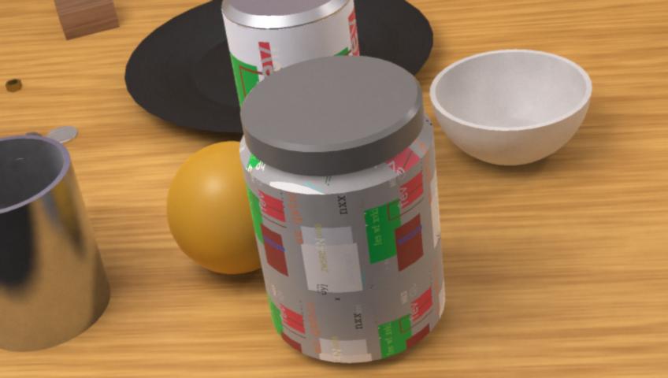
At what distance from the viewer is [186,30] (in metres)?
0.763

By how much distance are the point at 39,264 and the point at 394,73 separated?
185 millimetres

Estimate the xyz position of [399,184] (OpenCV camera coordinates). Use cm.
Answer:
(2.7, -0.2, 43.3)

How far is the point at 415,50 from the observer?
69.6 cm

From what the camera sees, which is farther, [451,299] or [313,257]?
[451,299]

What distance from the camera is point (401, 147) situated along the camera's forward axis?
0.430 meters

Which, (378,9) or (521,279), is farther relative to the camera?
(378,9)

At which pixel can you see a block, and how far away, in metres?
(86, 16), 0.794 metres

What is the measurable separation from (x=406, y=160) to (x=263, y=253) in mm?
81

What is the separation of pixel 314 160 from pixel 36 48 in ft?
1.445

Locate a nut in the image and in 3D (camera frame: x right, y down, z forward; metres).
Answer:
(13, 85), at (-0.221, -0.072, 0.738)

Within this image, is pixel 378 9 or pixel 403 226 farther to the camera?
pixel 378 9

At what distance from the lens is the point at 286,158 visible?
42.5 centimetres

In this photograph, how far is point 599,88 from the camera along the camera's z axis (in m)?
0.657

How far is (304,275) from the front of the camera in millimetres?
454

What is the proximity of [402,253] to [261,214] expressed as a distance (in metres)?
0.062

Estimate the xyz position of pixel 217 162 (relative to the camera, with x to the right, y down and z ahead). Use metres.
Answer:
(-0.056, -0.013, 0.515)

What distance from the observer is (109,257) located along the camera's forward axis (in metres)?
0.572

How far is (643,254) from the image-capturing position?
0.525m
